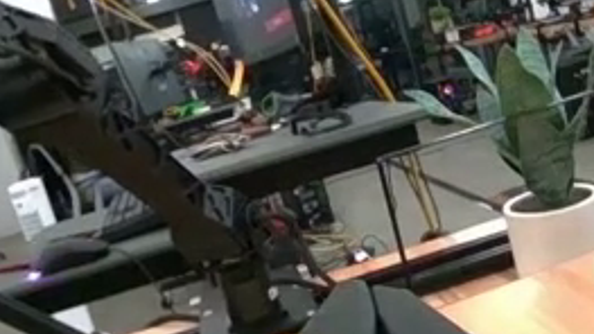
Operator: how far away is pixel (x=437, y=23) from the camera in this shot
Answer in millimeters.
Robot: 4535 millimeters
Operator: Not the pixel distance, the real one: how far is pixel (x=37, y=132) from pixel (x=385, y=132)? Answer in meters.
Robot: 0.651 meters
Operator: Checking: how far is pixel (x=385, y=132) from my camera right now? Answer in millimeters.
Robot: 1122 millimeters
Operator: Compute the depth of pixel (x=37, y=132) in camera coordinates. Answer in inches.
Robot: 22.1 inches
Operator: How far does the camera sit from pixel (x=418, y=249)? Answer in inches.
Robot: 33.8 inches
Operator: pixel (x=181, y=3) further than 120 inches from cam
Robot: yes
